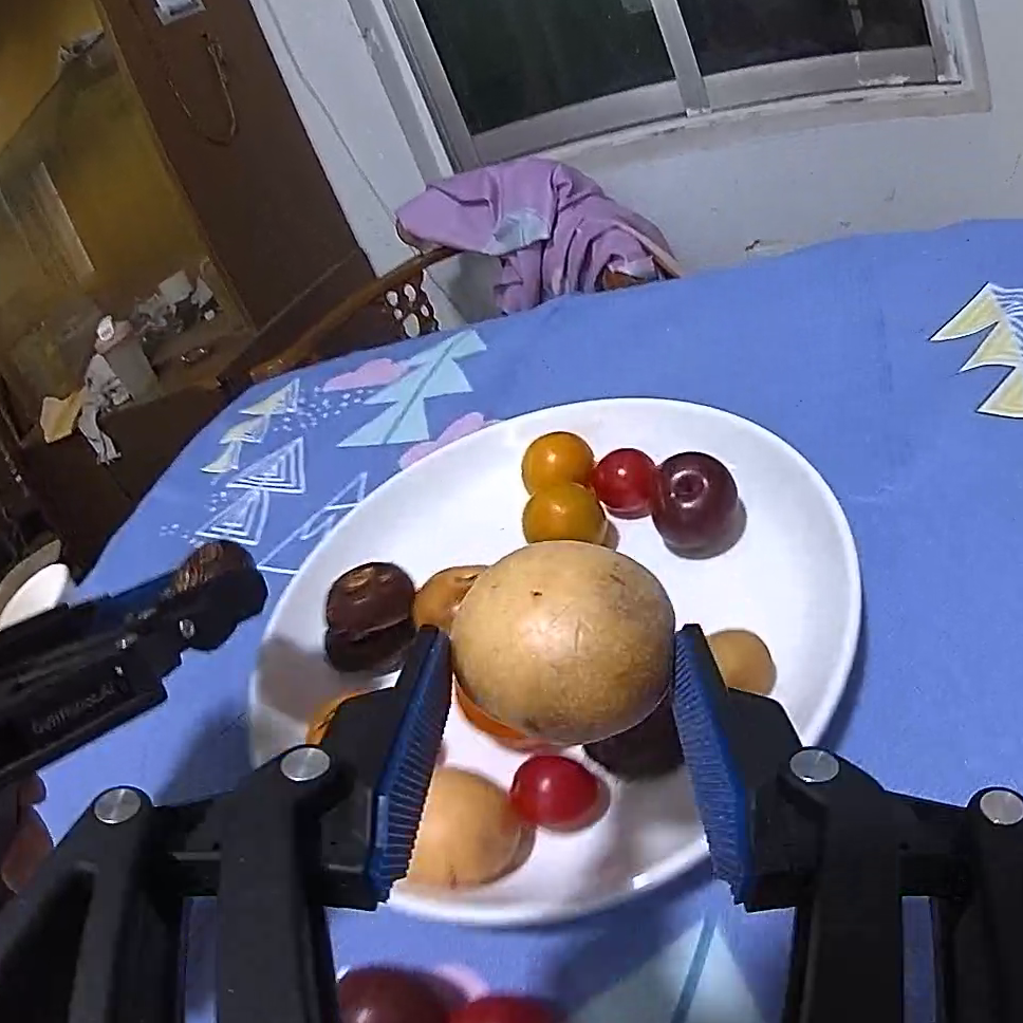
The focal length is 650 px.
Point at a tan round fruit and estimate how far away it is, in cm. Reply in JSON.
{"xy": [561, 636], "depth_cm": 11.1}
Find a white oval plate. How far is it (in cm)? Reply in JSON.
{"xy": [784, 584], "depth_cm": 23.9}
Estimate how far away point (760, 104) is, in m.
1.098
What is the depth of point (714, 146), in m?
1.113
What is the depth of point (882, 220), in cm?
109.7
